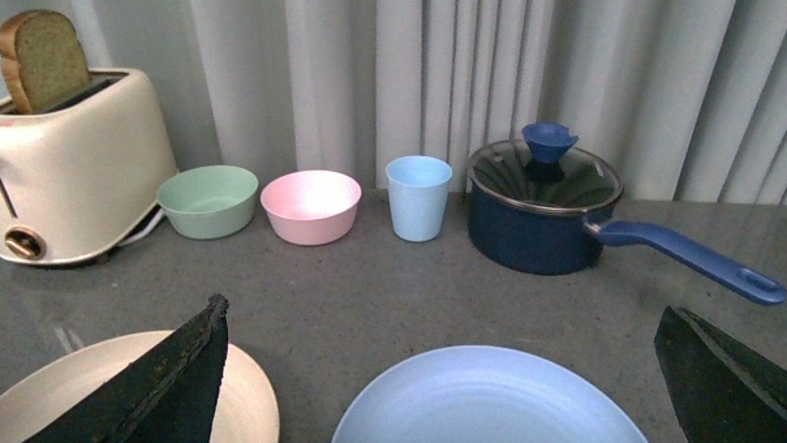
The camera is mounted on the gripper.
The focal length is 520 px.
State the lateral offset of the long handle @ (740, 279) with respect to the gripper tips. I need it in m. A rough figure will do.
0.27 m to the right.
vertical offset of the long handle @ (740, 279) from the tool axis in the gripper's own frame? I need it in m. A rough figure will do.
0.19 m down.
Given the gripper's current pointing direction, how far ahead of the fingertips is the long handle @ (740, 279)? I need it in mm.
251 mm.
